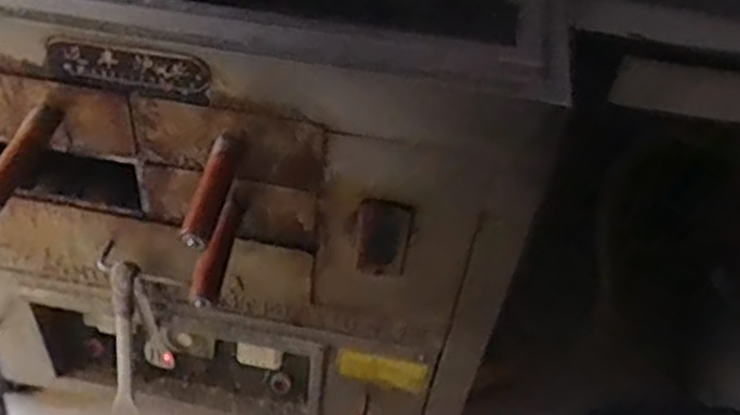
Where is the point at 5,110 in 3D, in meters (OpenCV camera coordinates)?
(-0.403, -0.107, 0.835)

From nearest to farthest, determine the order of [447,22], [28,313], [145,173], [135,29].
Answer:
[135,29], [145,173], [447,22], [28,313]

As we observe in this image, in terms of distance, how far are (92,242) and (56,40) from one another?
335 millimetres

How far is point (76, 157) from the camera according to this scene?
2.892ft

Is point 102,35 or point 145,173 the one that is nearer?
point 102,35

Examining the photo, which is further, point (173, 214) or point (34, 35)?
point (173, 214)

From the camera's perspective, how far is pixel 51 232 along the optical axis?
99.8 cm

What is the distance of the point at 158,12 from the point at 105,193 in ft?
0.930

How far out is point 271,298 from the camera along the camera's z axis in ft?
3.300

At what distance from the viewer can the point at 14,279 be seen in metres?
1.137

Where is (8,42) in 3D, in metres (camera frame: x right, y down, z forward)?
(-0.367, -0.166, 0.758)

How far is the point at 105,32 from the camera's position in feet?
2.433

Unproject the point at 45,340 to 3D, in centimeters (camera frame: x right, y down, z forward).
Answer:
(-51.6, 21.0, 124.2)

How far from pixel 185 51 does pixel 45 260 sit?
45.8 cm

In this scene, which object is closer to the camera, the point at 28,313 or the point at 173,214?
the point at 173,214

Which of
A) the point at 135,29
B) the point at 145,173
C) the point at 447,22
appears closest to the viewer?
the point at 135,29

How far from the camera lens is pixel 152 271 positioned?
39.93 inches

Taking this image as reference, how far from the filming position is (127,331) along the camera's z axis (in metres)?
1.030

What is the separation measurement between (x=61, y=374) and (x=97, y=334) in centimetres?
16.8

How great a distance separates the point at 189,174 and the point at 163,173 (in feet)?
0.103

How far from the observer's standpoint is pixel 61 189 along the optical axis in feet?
3.088

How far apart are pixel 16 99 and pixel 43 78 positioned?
0.062 metres

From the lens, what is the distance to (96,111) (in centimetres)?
81.9
